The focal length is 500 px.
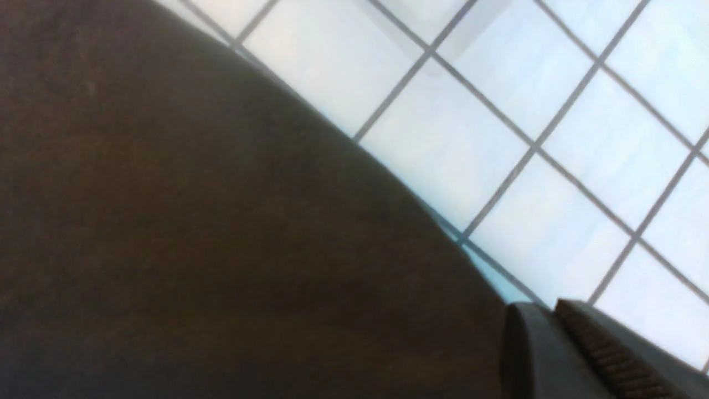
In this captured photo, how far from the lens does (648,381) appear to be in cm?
8.7

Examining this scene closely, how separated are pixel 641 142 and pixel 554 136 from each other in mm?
33

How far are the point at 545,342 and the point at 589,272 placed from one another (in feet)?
0.28

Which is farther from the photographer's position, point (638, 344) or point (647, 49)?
point (647, 49)

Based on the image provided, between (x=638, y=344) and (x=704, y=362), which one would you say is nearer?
(x=638, y=344)

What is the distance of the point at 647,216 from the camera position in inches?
6.96

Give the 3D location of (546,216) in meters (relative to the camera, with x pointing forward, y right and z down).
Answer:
(0.171, 0.066, 0.004)

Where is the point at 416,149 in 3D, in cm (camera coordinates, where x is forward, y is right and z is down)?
(16.7, 2.1, -1.8)

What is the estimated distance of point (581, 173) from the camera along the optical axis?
0.17 m

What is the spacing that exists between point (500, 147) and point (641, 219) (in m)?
0.06

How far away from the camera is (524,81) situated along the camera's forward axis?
17.4cm

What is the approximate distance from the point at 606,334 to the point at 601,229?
8.2 cm

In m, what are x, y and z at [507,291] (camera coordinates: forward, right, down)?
(0.169, 0.052, 0.030)

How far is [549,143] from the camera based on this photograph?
17.4cm

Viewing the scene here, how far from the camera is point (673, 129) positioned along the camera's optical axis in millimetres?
181

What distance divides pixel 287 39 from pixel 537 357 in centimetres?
12.2

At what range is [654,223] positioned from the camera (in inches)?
6.98

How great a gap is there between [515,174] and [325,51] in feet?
0.25

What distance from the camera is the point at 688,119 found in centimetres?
18.2

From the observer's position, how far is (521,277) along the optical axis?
0.17 meters

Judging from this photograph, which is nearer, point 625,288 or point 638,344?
point 638,344
